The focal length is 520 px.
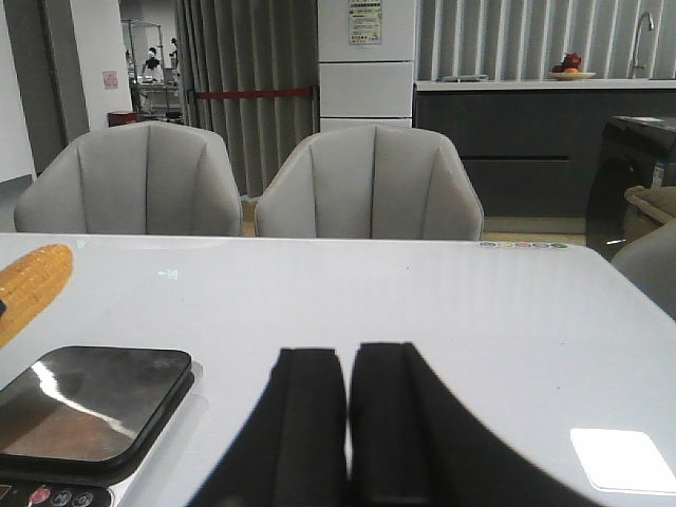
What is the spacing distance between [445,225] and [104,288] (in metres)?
0.66

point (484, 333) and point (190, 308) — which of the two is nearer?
point (484, 333)

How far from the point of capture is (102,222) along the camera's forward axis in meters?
1.21

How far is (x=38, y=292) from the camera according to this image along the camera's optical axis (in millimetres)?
364

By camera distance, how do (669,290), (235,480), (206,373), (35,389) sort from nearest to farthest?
1. (235,480)
2. (35,389)
3. (206,373)
4. (669,290)

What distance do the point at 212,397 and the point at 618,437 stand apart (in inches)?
13.31

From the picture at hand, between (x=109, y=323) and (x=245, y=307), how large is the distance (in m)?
0.16

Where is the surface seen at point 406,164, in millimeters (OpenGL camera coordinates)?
(157, 169, -1143)

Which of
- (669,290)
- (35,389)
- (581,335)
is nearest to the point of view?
(35,389)

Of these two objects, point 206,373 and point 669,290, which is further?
point 669,290

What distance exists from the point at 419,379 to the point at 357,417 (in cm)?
1.6

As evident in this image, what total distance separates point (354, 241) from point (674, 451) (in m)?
0.56

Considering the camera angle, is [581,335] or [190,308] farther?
[190,308]

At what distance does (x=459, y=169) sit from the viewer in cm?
108.0

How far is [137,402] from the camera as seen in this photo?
0.40 metres

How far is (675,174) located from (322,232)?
112.2cm

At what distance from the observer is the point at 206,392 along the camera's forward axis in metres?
0.48

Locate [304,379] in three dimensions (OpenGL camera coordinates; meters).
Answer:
(-0.006, -0.030, -0.112)

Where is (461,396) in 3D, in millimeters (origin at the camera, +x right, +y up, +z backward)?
(113, -139, -466)

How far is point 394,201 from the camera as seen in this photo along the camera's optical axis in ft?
3.80

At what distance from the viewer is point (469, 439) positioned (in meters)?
0.09

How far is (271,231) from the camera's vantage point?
1.12 meters

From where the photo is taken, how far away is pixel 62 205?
1.16 metres
